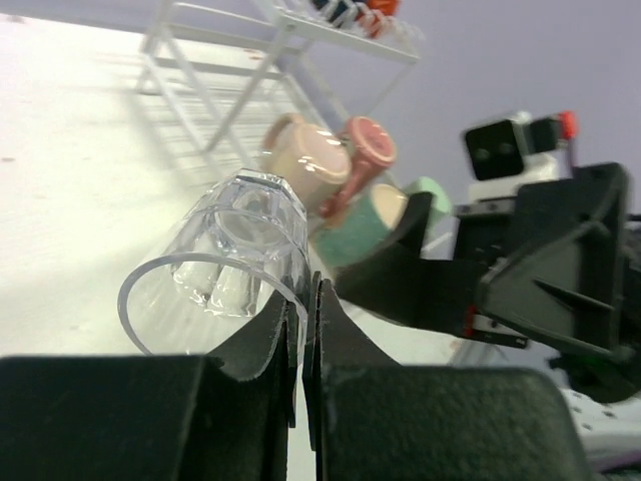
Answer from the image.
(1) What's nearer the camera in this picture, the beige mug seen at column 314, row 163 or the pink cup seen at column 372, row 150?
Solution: The beige mug.
